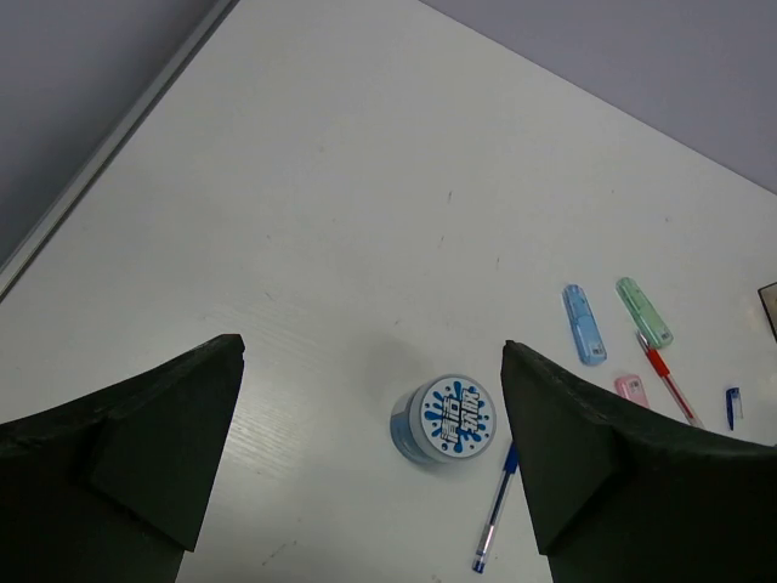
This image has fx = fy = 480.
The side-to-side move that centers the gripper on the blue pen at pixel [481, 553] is 82 millimetres to the right.
